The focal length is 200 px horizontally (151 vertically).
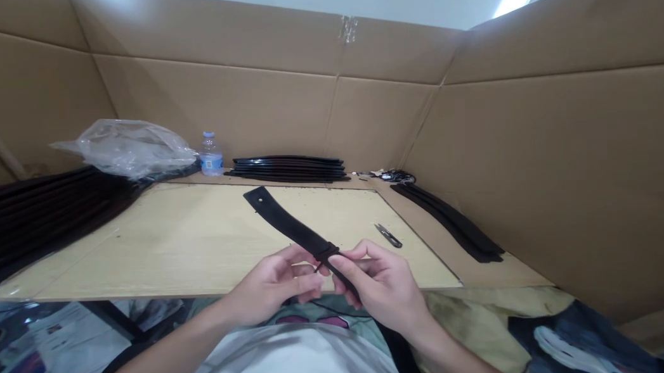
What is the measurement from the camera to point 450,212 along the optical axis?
0.64m

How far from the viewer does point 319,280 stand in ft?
0.70

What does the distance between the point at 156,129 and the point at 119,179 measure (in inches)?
8.51

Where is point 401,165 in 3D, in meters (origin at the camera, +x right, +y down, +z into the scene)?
(0.286, -0.118, 0.903)

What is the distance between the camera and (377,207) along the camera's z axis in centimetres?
62.1

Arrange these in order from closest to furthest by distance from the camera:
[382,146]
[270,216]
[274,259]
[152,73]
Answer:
[270,216]
[274,259]
[152,73]
[382,146]

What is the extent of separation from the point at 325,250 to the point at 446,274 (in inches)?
12.32

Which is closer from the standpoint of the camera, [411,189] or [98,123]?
[98,123]

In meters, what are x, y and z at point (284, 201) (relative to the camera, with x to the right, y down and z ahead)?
(-0.142, 0.060, 0.581)

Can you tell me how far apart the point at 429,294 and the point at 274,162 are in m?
0.72

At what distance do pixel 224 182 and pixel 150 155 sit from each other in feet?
0.77

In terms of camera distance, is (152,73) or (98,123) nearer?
(98,123)

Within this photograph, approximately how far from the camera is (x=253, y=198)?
0.21 meters

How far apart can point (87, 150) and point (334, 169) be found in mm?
698

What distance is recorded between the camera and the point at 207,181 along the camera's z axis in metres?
0.63

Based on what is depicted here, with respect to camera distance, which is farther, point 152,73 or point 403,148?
point 403,148

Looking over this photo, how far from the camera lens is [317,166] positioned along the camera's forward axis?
0.76 meters

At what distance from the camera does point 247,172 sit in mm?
685

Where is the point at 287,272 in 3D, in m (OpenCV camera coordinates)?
(-0.057, 0.146, 0.252)

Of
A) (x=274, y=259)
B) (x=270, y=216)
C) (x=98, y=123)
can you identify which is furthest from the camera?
(x=98, y=123)

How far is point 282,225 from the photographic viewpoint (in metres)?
0.21

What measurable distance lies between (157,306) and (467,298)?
1.14 metres

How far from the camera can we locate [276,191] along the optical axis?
2.096 feet
